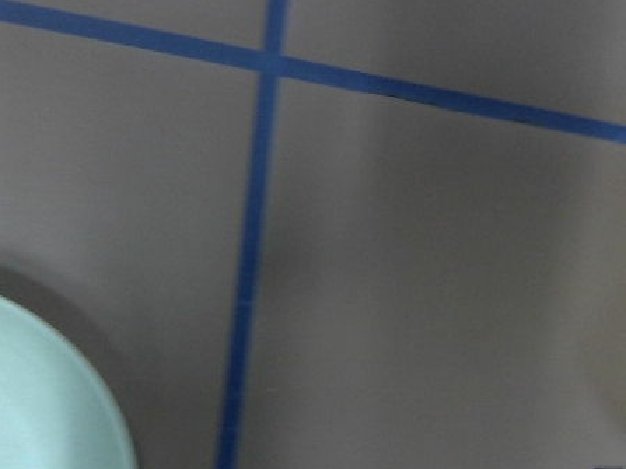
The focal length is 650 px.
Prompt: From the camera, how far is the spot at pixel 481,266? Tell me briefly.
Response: Around 345 millimeters.

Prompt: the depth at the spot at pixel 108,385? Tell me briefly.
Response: That's 315 millimeters.

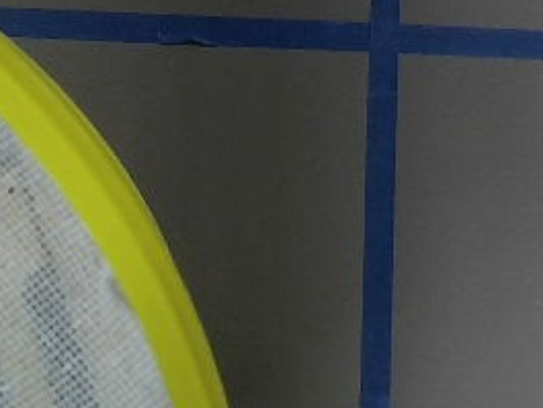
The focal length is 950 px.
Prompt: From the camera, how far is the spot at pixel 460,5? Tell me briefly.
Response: Around 327 millimeters.

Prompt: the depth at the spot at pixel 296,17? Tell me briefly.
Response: That's 318 millimeters.

